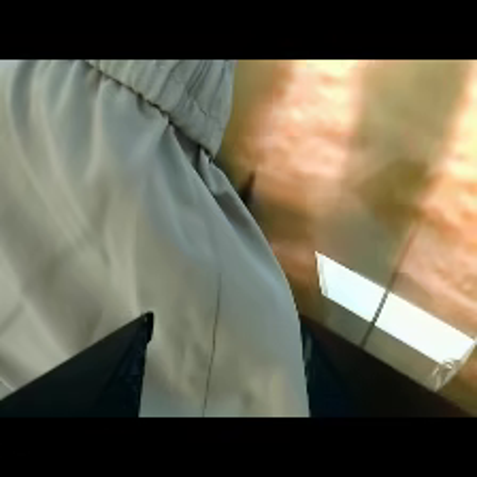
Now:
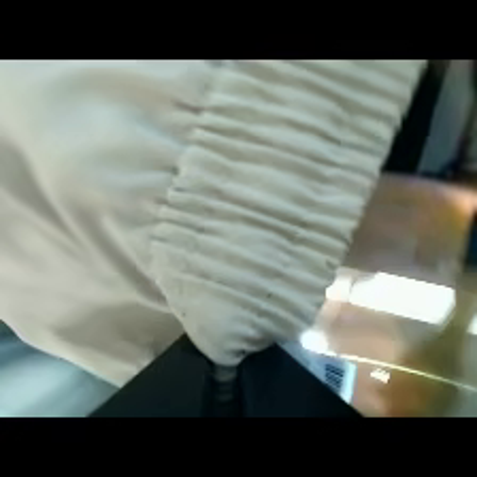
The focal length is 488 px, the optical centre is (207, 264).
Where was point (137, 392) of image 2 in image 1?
on the gripper
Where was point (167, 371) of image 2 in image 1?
on the gripper
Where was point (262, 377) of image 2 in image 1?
on the gripper
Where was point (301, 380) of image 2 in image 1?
on the gripper
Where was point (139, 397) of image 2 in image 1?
on the gripper
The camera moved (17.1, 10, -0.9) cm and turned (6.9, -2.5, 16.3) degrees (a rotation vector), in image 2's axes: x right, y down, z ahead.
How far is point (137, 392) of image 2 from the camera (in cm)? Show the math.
In image 1: it moves with the camera, so can't triangulate
Depth ≈ 11.0 cm
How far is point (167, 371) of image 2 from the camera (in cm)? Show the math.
In image 1: it moves with the camera, so can't triangulate
Depth ≈ 12.1 cm
